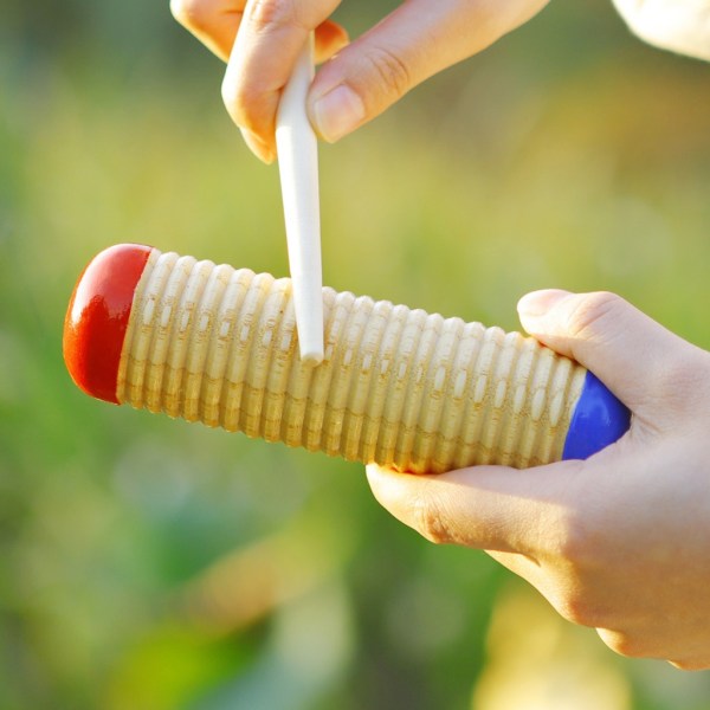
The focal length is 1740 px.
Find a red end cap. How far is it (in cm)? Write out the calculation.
Position in the image: (102, 318)
Opposite edges: (84, 391), (120, 244)
Size in the image = √((120 - 84)² + (391 - 244)²) = 151 px
Real size ≈ 4.3 cm
Distance = focal length × real size / size in the image = 1740 × 4.3 / 151 = 49.5 cm
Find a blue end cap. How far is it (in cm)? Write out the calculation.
Position in the image: (595, 420)
Opposite edges: (579, 458), (608, 391)
Size in the image = √((608 - 579)² + (458 - 391)²) = 73 px
Real size ≈ 2.2 cm
Distance = focal length × real size / size in the image = 1740 × 2.2 / 73 = 52.4 cm
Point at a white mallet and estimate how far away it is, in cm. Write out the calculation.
Position in the image: (302, 205)
Opposite edges: (311, 32), (311, 363)
Size in the image = 363 - 32 = 331 px
Real size ≈ 9.9 cm
Distance = focal length × real size / size in the image = 1740 × 9.9 / 331 = 52.0 cm
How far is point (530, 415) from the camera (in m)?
0.503
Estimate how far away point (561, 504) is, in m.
0.504
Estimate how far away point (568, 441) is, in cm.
50.9
